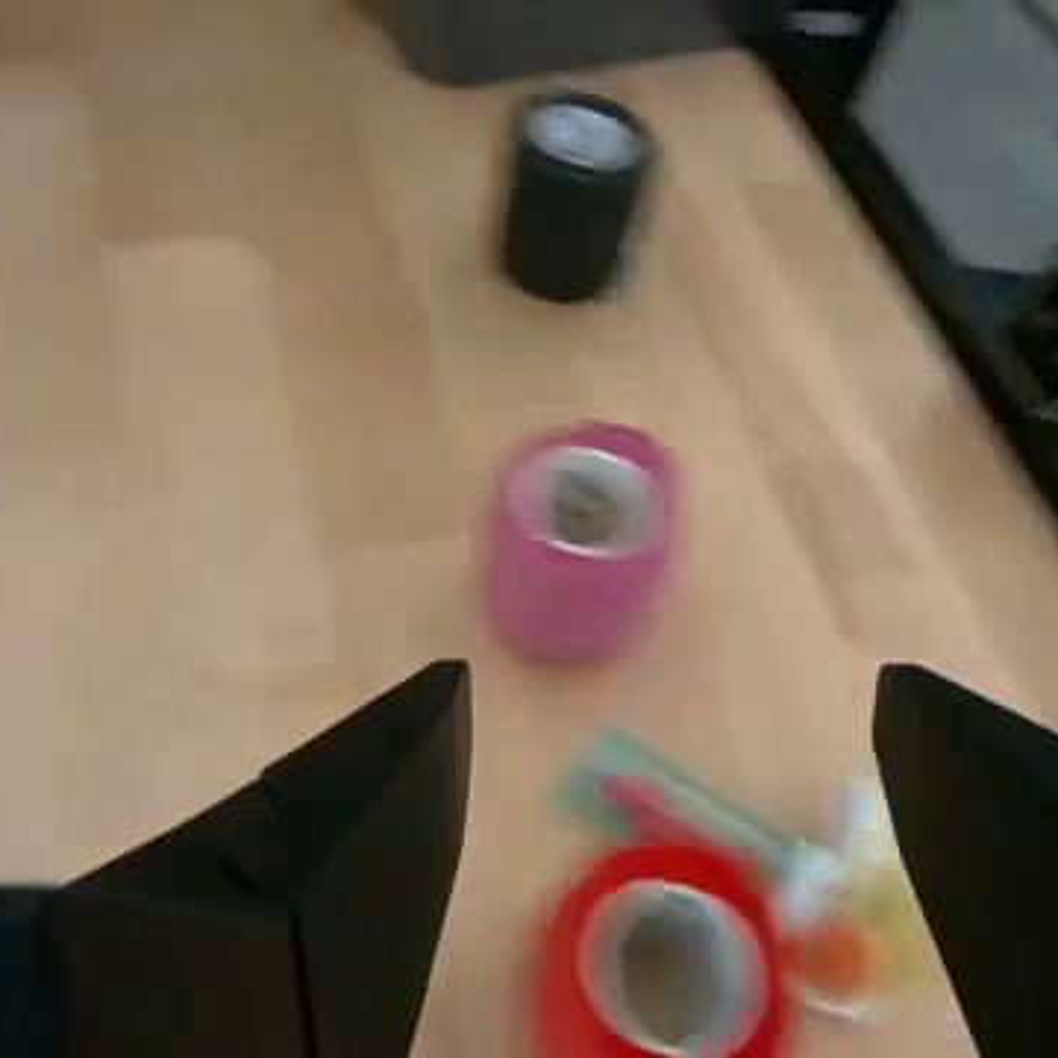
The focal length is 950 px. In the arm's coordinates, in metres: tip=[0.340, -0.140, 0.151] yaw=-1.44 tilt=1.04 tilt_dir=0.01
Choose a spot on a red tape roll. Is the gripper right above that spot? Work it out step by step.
Red tape roll: at (665, 877)
Going straight down, the gripper lands at: (502, 1002)
Error right in the image ≈ 0.026 m
Error up in the image ≈ 0.014 m
Image right, in the arm's axes = (cos(yaw), sin(yaw)) = (cos(-1.44), sin(-1.44)) = (0.130, -0.991)
Image up, in the arm's axes = (-sin(yaw), cos(yaw)) = (0.991, 0.130)
Move = error right × image right + error up × image up = 0.026 × (0.130, -0.991) + 0.014 × (0.991, 0.130) = (0.017, -0.024) m
Goal = tip + move = (0.340, -0.140) + (0.017, -0.024) = (0.357, -0.164) m
Length of the move = √(0.017² + (-0.024)²) = 0.029 m
Lined up (within 0.02 m)? 0.029 ≥ 0.02, so no
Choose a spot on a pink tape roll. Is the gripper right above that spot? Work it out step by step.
Pink tape roll: at (586, 483)
Going straight down, the gripper lands at: (502, 1002)
Error right in the image ≈ 0.007 m
Error up in the image ≈ 0.107 m
Image right, in the arm's axes = (cos(yaw), sin(yaw)) = (cos(-1.44), sin(-1.44)) = (0.130, -0.991)
Image up, in the arm's axes = (-sin(yaw), cos(yaw)) = (0.991, 0.130)
Move = error right × image right + error up × image up = 0.007 × (0.130, -0.991) + 0.107 × (0.991, 0.130) = (0.107, 0.007) m
Goal = tip + move = (0.340, -0.140) + (0.107, 0.007) = (0.447, -0.133) m
Length of the move = √(0.107² + 0.007²) = 0.107 m
Lined up (within 0.02 m)? 0.107 ≥ 0.02, so no
